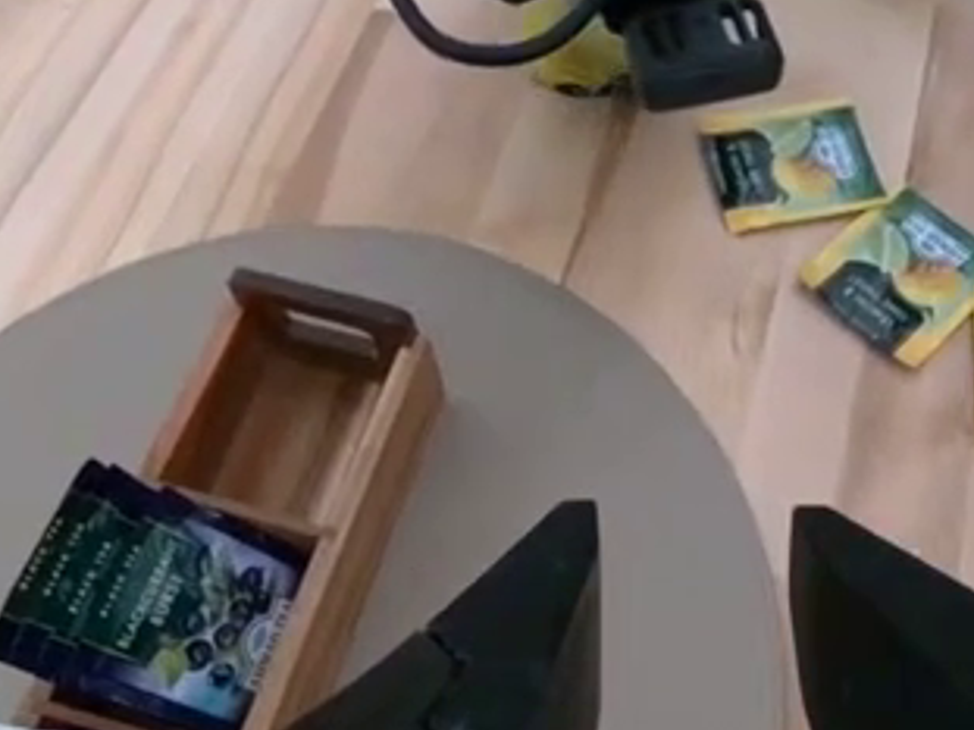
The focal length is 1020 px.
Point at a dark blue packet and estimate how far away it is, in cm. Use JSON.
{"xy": [148, 578], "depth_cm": 32.7}
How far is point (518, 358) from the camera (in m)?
0.429
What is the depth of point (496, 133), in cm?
48.5
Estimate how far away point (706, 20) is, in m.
0.392
